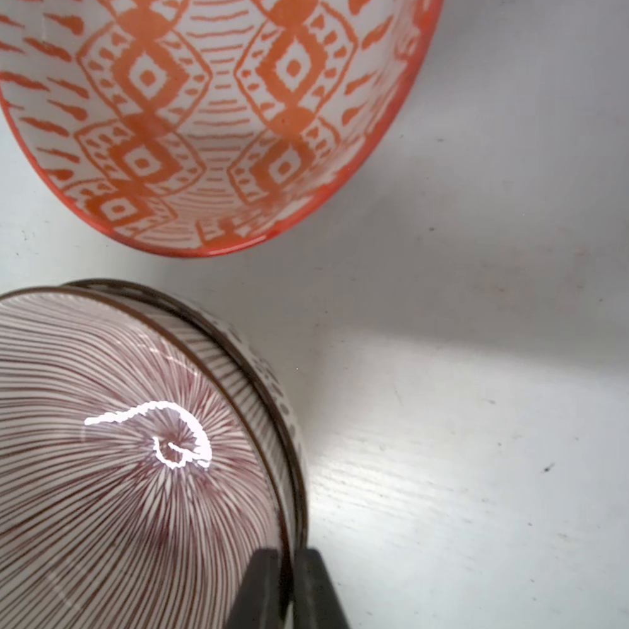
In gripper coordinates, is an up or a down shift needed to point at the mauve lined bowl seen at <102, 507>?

down

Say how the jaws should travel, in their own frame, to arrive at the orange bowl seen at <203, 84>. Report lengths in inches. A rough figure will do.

left: 1 in / up: 4 in / forward: 4 in

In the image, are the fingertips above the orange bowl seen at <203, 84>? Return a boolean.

false

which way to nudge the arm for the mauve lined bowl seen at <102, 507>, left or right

left

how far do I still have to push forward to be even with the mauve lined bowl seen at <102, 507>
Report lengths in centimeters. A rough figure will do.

4 cm

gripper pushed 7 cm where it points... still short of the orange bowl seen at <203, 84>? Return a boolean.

true

